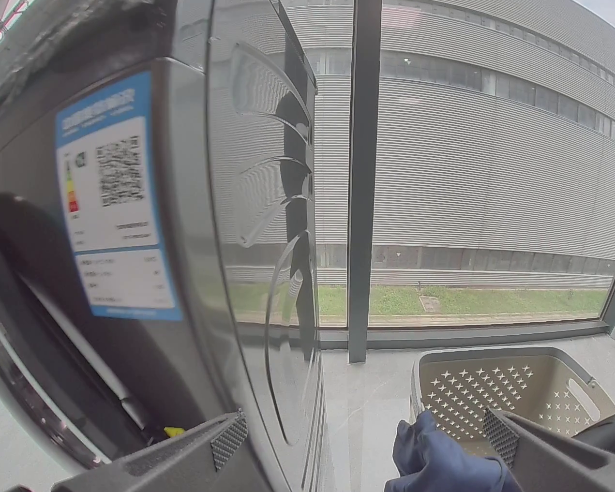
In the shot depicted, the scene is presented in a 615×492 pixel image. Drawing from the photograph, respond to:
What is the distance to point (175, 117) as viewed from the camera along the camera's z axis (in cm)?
9.7

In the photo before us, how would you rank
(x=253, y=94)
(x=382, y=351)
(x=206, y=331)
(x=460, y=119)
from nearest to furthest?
(x=206, y=331) < (x=253, y=94) < (x=460, y=119) < (x=382, y=351)

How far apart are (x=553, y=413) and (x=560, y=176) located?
0.920 metres

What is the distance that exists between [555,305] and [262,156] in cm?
143.0

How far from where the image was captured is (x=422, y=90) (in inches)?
28.81

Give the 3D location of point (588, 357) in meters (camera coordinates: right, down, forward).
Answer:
(1.257, 0.460, 0.616)

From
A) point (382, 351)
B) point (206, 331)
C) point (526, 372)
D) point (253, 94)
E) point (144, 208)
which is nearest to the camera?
point (144, 208)

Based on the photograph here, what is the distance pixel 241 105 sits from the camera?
15.4 cm

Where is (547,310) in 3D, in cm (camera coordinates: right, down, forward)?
(115.7, 27.8, 85.1)

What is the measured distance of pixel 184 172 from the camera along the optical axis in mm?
107

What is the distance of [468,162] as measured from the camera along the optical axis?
768 mm

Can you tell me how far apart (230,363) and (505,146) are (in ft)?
3.446

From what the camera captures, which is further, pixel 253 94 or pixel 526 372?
pixel 526 372

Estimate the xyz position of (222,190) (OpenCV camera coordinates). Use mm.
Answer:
(-46, -31, 138)

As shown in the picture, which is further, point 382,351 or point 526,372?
point 382,351

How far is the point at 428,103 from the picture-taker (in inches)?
29.14

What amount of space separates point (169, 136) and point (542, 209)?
119.0 centimetres

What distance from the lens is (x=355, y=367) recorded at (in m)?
0.846

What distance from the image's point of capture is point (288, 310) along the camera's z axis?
27.9 cm

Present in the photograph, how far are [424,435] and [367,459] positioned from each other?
0.390 m

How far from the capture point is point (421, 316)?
95.6 centimetres

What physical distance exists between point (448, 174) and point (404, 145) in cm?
18.6

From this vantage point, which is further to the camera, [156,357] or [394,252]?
[394,252]
